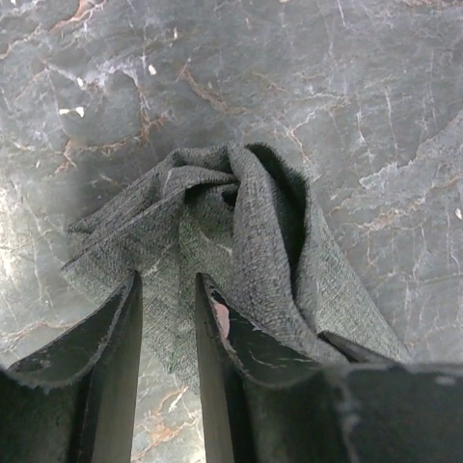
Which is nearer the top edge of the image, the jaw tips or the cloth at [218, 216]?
The cloth at [218, 216]
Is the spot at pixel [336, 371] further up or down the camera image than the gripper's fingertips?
Down
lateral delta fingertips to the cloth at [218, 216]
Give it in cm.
1.9 centimeters right
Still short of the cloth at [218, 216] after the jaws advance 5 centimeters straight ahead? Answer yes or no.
No
